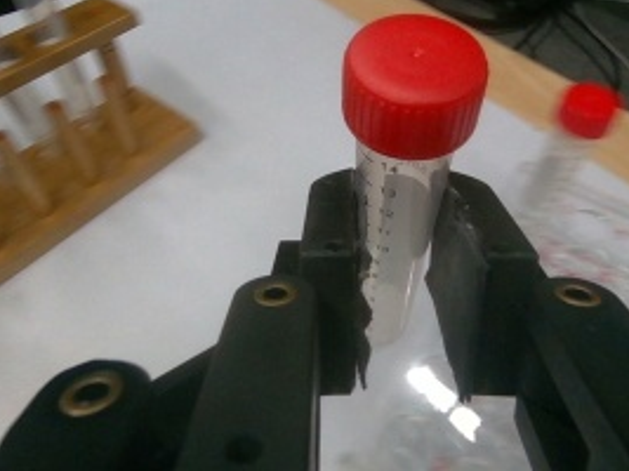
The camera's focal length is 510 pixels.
To pick up the red screw cap at (x=590, y=102), how wide is it across? -> 0.02 m.
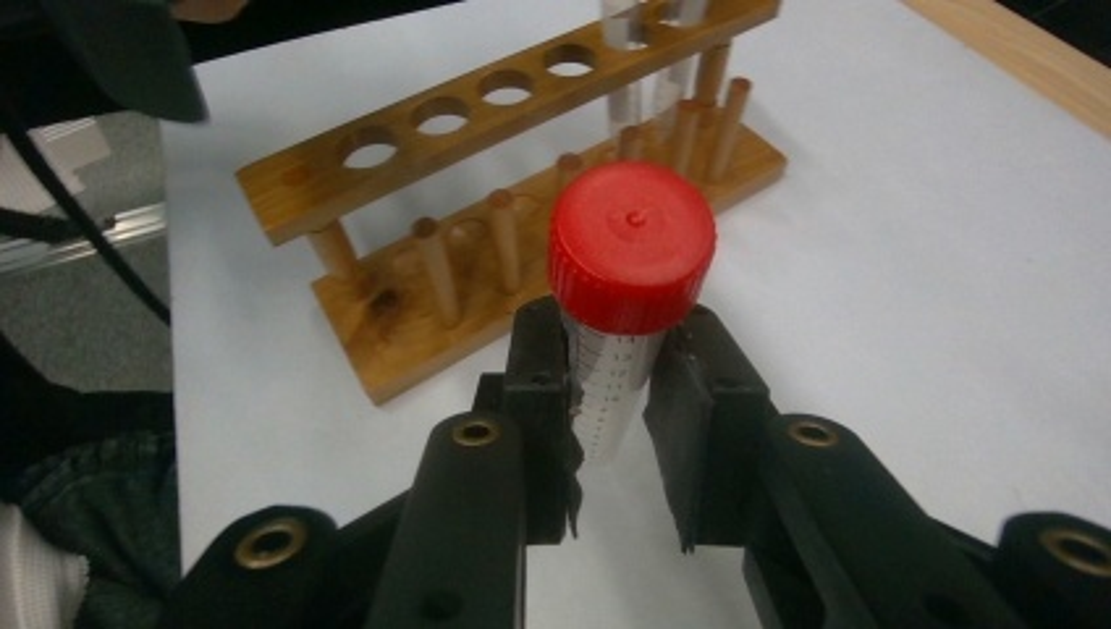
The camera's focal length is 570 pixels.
To pick up the red cap, how wide is it across? -> 0.02 m.
